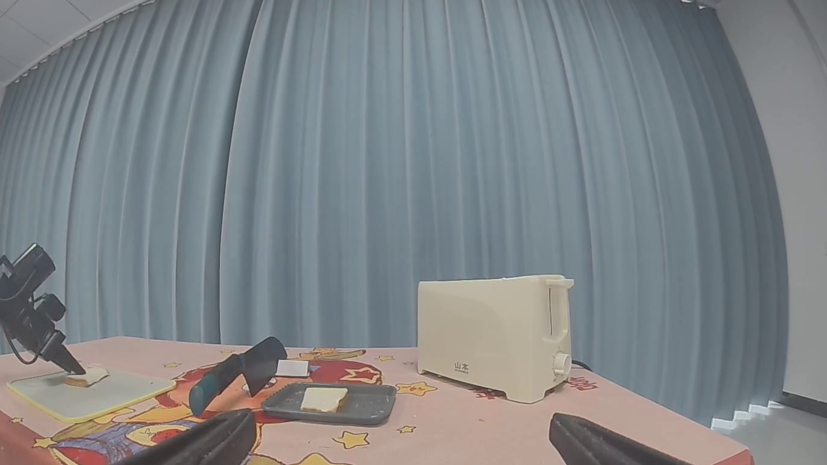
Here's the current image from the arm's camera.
[request] To put the cream toaster where the dark grey tray at (366, 406) is, should it go right or left in the photo?
[reply] Left.
[request] Which vertical direction in the frame gets the cream toaster over to the dark grey tray at (366, 406)?
[reply] Down.
[request] Is the cream toaster narrow enough for a parallel gripper with a 100 millimetres stroke?
[reply] No.
